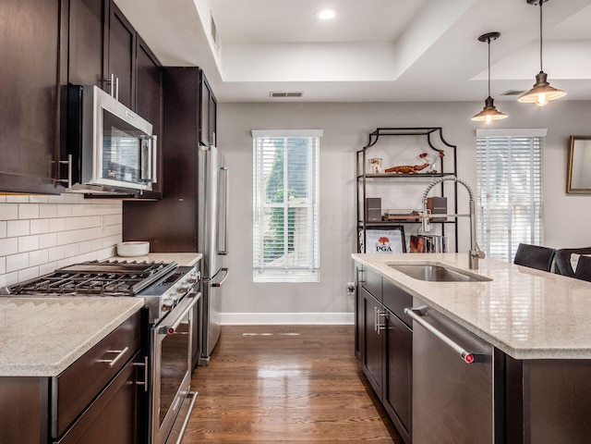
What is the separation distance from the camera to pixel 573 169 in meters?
3.97

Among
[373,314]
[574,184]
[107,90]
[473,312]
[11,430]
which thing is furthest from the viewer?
[574,184]

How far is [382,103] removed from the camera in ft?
13.1

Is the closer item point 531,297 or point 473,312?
point 473,312

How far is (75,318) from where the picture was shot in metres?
1.21

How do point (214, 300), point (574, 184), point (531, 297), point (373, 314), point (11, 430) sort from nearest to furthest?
point (11, 430) < point (531, 297) < point (373, 314) < point (214, 300) < point (574, 184)

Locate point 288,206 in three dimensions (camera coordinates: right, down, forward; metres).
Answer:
(-0.08, -0.17, 4.00)

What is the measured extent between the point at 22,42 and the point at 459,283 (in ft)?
6.64

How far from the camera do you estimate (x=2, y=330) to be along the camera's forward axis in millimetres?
1095

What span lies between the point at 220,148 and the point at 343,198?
1492 millimetres

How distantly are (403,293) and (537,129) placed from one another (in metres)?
3.40

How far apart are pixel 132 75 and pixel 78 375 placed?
6.28 ft

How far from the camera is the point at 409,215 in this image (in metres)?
3.72

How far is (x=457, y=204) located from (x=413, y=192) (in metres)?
0.51

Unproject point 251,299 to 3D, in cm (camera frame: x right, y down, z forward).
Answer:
(-49, 87, 399)

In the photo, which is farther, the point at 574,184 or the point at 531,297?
the point at 574,184

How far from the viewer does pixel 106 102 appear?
1566 millimetres

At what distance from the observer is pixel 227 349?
3246 mm

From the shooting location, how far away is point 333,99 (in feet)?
12.6

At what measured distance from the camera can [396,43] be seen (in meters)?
3.29

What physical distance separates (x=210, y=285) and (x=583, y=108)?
4.48m

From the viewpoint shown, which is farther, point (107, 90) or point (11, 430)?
point (107, 90)

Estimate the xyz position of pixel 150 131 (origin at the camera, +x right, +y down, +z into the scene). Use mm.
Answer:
(-881, -545, 2145)
